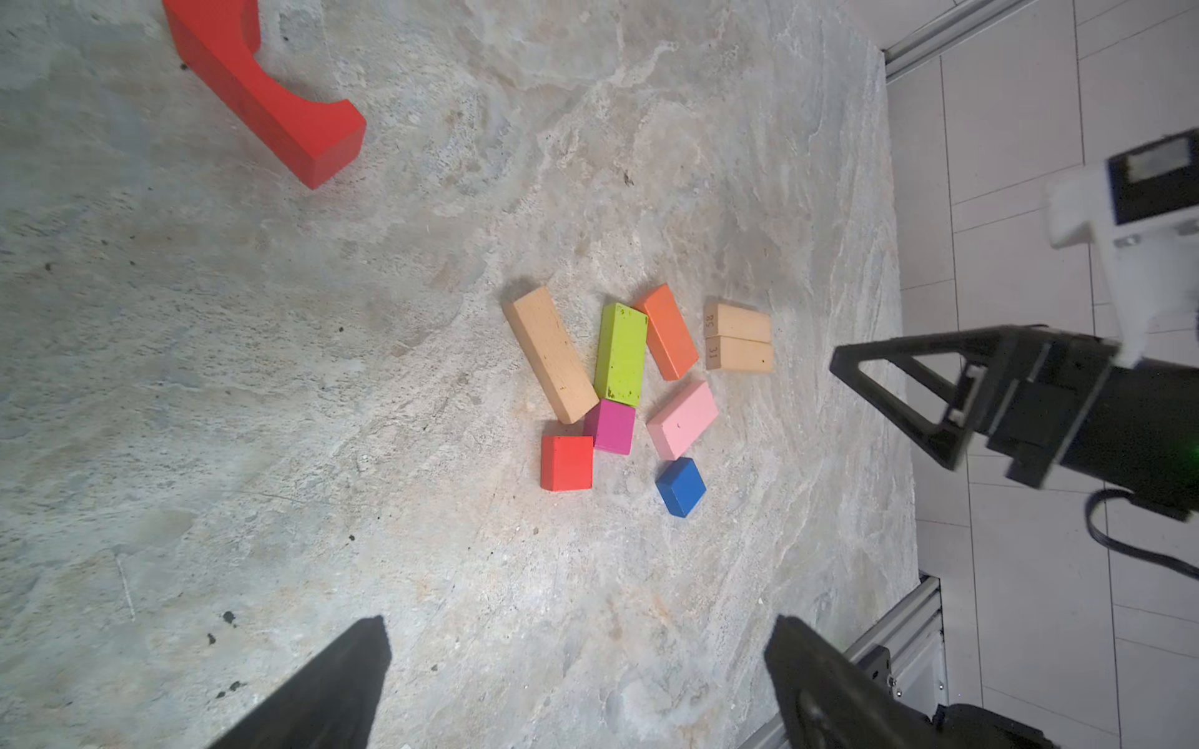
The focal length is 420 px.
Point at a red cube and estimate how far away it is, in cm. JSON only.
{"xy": [568, 454], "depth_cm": 24.9}
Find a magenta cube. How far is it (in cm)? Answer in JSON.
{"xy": [609, 419], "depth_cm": 26.8}
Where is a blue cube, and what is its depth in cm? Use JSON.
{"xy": [680, 485], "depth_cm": 30.4}
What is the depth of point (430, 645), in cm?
21.5
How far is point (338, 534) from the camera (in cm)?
19.4
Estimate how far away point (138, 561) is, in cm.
15.6
